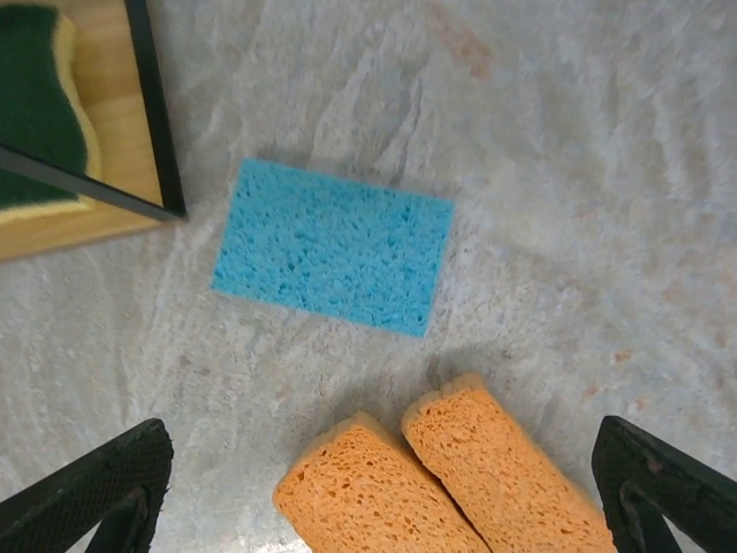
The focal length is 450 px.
- which one closer to gripper, the green sponge at (44, 121) or the black frame bar at (16, 161)?
Options: the black frame bar | the green sponge
- the black frame bar
- Fingertips: closer than 100 mm to the blue sponge at (324, 244)?
Options: Yes | No
- No
